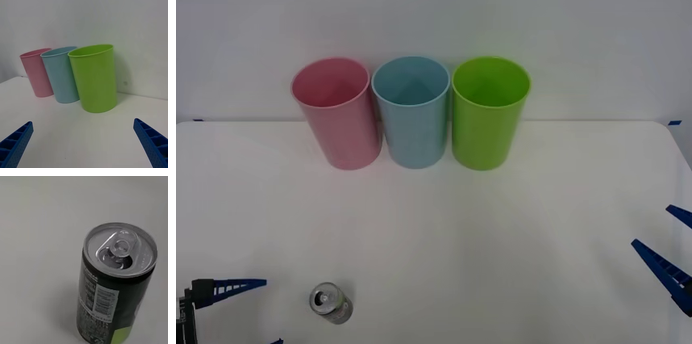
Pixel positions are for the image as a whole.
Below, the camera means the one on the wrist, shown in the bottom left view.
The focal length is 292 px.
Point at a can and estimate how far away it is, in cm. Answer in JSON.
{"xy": [115, 284], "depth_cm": 19.1}
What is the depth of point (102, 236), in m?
0.21
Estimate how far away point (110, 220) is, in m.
0.38
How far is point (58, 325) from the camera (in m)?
0.27
